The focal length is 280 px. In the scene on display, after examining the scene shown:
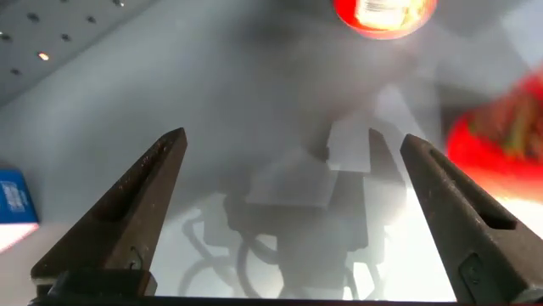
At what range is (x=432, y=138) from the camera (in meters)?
0.164

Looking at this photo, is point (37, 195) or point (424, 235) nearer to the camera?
point (424, 235)

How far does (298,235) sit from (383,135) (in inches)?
3.14

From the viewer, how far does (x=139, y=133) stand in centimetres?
19.5

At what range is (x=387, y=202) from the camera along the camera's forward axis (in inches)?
6.38

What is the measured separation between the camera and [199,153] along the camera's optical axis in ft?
0.608

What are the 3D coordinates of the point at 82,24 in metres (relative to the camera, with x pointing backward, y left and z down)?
(-0.198, 0.137, -0.096)

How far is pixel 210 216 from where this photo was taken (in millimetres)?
177

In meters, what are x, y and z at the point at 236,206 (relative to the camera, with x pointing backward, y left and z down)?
(-0.176, 0.022, 0.032)

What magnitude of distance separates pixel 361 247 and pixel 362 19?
0.136 meters

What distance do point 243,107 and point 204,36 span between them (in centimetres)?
6.3

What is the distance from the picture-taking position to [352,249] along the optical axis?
6.33 inches

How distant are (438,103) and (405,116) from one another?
0.021m

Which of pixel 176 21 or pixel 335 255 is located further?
pixel 176 21

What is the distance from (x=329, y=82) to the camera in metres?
0.179

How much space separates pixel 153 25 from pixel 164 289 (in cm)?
18.8

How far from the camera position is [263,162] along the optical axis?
0.583 ft

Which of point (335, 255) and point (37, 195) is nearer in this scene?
point (335, 255)

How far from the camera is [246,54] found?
191 mm

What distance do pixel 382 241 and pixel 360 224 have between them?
15 millimetres

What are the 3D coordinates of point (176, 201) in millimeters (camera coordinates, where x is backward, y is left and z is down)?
(-183, 62, 30)
